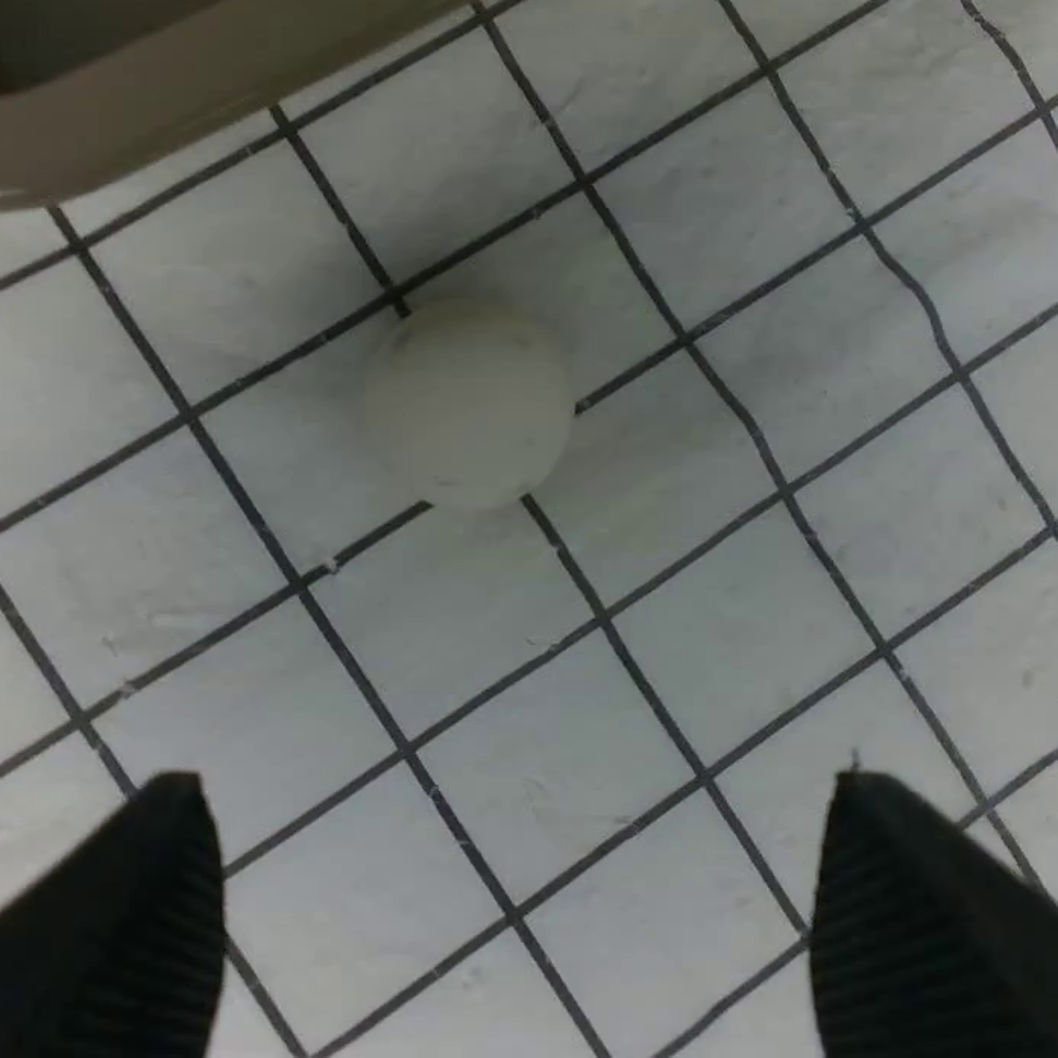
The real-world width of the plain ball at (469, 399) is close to 0.040 m.
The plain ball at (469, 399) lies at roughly 0.258 m from the camera.
